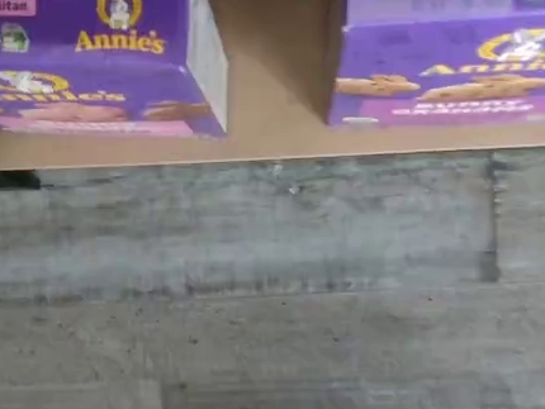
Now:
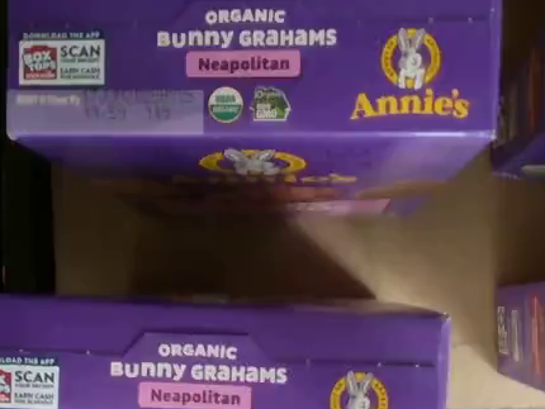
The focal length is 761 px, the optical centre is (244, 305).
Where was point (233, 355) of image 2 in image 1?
out of view
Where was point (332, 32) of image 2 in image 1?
out of view
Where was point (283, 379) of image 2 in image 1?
out of view
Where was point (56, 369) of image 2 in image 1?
out of view
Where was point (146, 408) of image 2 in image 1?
out of view
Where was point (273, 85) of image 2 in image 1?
out of view
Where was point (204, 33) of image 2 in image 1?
out of view
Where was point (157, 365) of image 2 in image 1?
out of view
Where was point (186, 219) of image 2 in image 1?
out of view
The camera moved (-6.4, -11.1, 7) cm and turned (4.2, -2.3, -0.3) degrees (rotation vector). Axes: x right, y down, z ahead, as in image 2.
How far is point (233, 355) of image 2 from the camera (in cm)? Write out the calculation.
In image 1: out of view, so can't triangulate
Depth: about 21.1 cm
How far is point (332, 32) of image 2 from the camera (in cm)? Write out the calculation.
In image 1: out of view, so can't triangulate
Depth: about 20.9 cm
